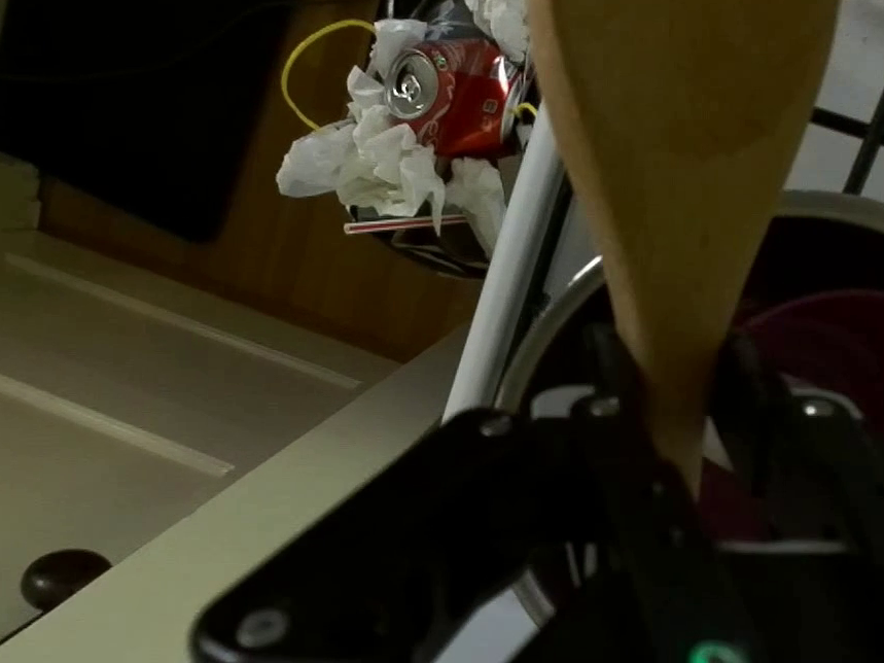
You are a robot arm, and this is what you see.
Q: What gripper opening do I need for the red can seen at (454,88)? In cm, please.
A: 10.8 cm.
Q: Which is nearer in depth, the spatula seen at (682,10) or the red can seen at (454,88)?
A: The spatula.
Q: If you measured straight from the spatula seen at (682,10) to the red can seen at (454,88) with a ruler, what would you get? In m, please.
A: 0.497 m.
